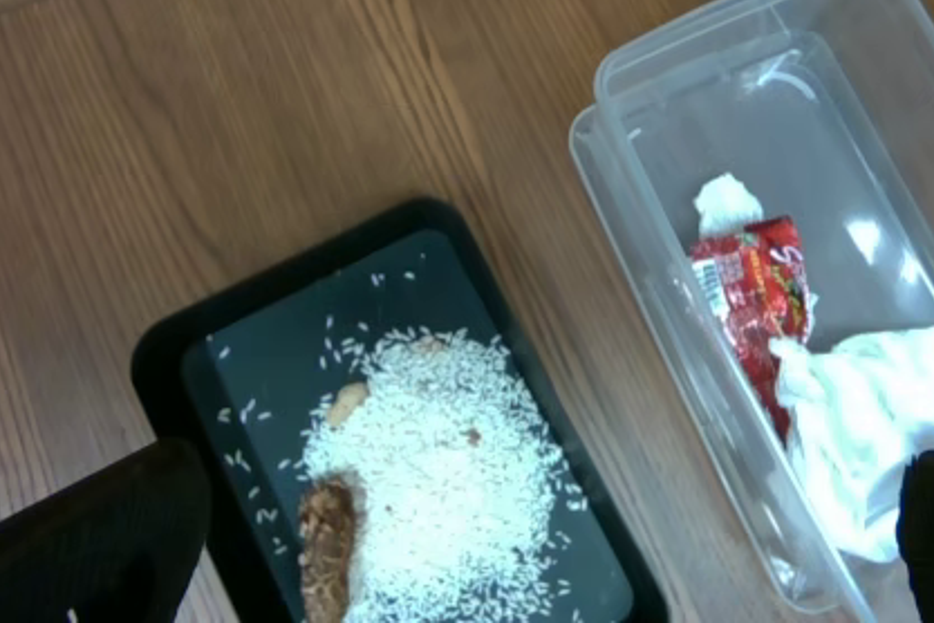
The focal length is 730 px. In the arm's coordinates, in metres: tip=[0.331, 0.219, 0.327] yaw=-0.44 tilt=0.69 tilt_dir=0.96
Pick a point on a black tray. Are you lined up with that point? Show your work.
Black tray: at (258, 321)
Going straight down, the gripper lands at: (470, 407)
Gap right in the image ≈ -0.120 m
Gap up in the image ≈ 0.045 m
Image right, in the arm's axes = (cos(yaw), sin(yaw)) = (cos(-0.44), sin(-0.44)) = (0.905, -0.426)
Image up, in the arm's axes = (-sin(yaw), cos(yaw)) = (0.426, 0.905)
Move = gap right × image right + gap up × image up = -0.120 × (0.905, -0.426) + 0.045 × (0.426, 0.905) = (-0.089, 0.092) m
Target = tip + move = (0.331, 0.219) + (-0.089, 0.092) = (0.242, 0.311) m
Length of the move = √((-0.089)² + 0.092²) = 0.128 m
Lined up (within 0.02 m)? 0.128 ≥ 0.02, so no
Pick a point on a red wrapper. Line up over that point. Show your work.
Red wrapper: at (746, 263)
Going straight down, the gripper lands at: (470, 407)
Gap right in the image ≈ 0.150 m
Gap up in the image ≈ 0.081 m
Image right, in the arm's axes = (cos(yaw), sin(yaw)) = (cos(-0.44), sin(-0.44)) = (0.905, -0.426)
Image up, in the arm's axes = (-sin(yaw), cos(yaw)) = (0.426, 0.905)
Move = gap right × image right + gap up × image up = 0.150 × (0.905, -0.426) + 0.081 × (0.426, 0.905) = (0.170, 0.009) m
Target = tip + move = (0.331, 0.219) + (0.170, 0.009) = (0.501, 0.228) m
Length of the move = √(0.170² + 0.009²) = 0.170 m
Lined up to begin with (within 0.02 m)? 0.170 ≥ 0.02, so no
